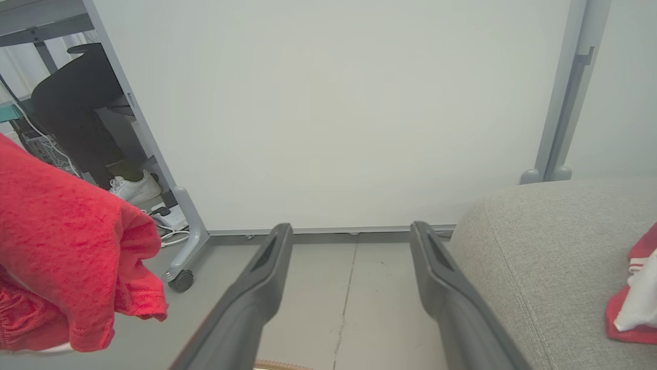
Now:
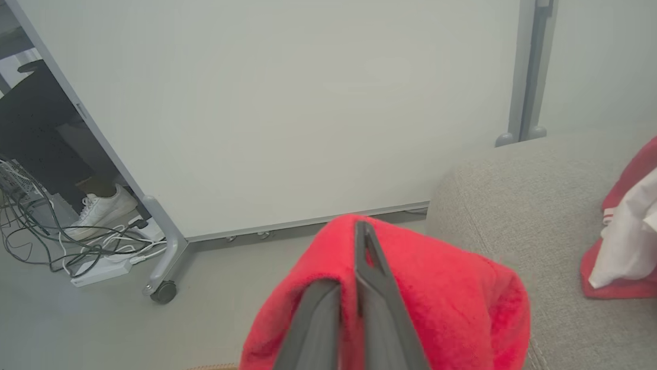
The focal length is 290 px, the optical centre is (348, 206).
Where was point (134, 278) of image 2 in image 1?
[153, 264]
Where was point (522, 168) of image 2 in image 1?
[552, 208]
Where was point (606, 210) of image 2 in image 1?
[632, 260]
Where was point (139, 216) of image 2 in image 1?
[163, 204]
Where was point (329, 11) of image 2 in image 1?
[379, 37]
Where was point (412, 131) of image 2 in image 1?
[441, 156]
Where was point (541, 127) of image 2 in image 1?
[567, 167]
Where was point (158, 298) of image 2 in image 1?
[175, 286]
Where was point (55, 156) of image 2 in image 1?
[91, 137]
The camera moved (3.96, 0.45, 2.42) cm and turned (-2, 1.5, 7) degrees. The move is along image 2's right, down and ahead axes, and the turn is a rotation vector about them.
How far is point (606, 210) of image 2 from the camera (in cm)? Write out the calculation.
In image 1: (632, 260)
Lens distortion: too large to triangulate
Depth ≈ 25.9 cm
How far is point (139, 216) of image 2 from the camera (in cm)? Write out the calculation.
In image 1: (163, 204)
Lens distortion: small
Without the rotation = (163, 204) rotated by (2, -1.5, -7) degrees = (153, 217)
Disparity in x = 153 - 139 = 14 px
Pixels from centre = 153 - 348 = -195 px
Depth = (focal length * move right - pixels from centre * move ahead) / disparity = (290 * 3.96 - (-195) * 2.42) / 14 = (1148.4 - (-471.9)) / 14 = 1620.3 / 14 = 115.7 cm
